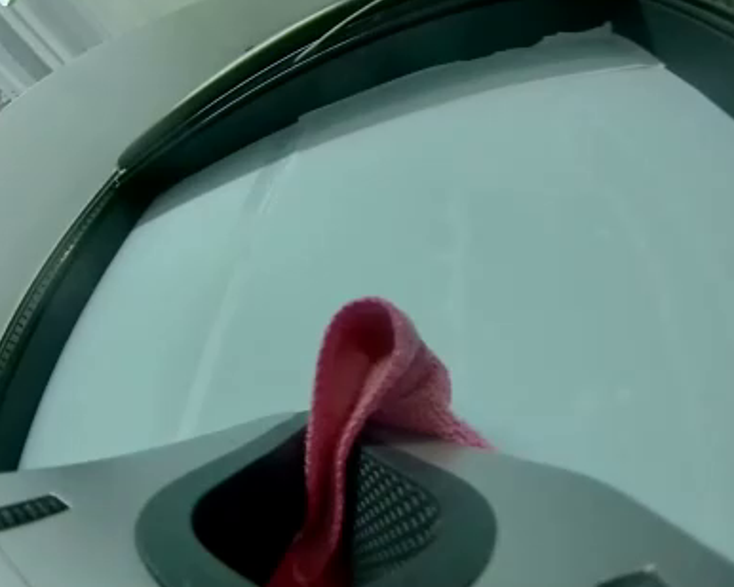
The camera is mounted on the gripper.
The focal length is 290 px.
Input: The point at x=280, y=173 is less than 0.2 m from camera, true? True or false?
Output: false
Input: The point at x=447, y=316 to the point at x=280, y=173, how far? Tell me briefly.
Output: approx 0.244 m
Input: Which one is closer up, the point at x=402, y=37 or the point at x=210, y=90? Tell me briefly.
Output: The nearer one is the point at x=402, y=37.
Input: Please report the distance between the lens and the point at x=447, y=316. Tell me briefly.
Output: Its depth is about 0.137 m.
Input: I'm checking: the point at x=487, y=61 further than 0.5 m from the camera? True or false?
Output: false
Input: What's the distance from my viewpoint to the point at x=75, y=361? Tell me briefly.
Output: It's roughly 0.274 m from the lens.
